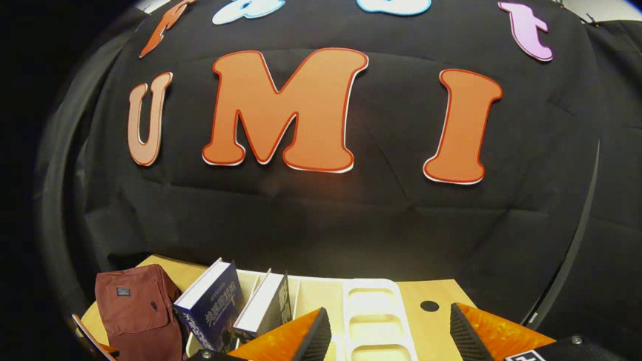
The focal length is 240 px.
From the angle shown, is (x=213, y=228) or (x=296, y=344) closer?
(x=296, y=344)

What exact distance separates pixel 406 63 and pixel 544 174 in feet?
1.707

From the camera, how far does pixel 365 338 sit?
28.7 cm

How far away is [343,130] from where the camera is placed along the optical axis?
49.5cm

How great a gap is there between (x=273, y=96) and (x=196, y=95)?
0.760 feet

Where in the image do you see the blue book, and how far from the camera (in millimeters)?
(211, 310), 287 millimeters

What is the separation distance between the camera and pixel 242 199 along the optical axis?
22.85 inches

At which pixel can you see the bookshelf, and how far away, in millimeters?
(374,348), 271 millimeters

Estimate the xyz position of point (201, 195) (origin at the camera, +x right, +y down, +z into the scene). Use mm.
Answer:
(-334, 35, 593)

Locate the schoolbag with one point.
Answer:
(138, 318)

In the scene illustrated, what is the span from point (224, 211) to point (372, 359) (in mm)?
519

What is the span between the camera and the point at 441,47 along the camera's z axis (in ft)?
1.391

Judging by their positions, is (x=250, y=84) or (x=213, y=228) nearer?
(x=250, y=84)

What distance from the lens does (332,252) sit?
0.607 m

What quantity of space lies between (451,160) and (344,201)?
277mm

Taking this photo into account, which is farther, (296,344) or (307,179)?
(307,179)

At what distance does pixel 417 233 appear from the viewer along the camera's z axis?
565 mm

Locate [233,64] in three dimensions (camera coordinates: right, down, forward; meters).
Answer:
(-0.231, -0.317, 0.485)

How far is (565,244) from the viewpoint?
1.595 feet

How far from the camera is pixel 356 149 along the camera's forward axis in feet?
1.666
